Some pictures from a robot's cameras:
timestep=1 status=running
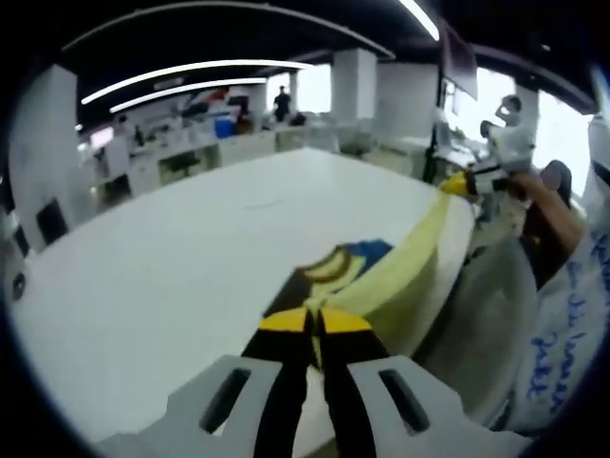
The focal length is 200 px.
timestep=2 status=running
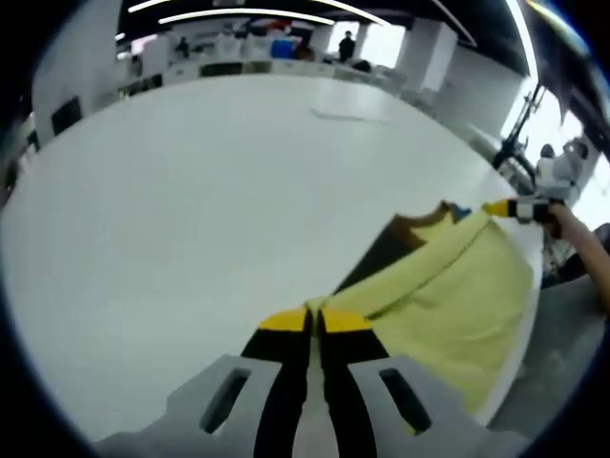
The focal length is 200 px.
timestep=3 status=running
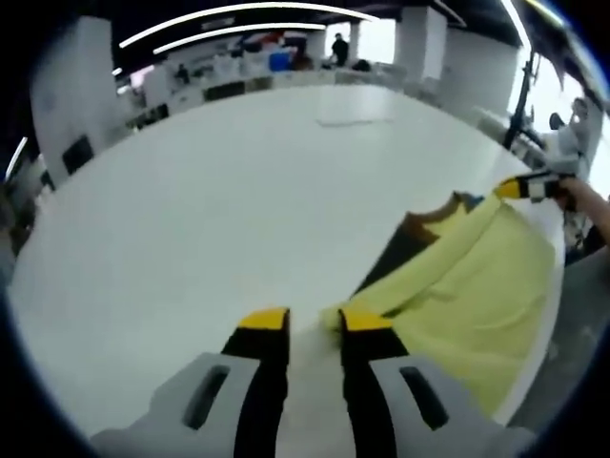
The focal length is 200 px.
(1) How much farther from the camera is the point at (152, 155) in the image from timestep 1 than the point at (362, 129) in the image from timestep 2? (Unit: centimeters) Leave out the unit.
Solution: 143.1
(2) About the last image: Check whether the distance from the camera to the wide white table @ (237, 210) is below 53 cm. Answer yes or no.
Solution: yes
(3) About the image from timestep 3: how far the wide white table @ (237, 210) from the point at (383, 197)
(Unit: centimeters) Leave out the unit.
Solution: 17.9
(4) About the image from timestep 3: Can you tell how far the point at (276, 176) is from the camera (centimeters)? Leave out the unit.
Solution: 27.3
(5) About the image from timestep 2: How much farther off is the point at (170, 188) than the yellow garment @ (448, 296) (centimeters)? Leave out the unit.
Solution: 3.5
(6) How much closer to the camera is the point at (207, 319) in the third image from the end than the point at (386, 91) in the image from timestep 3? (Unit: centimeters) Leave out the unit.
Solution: 59.3
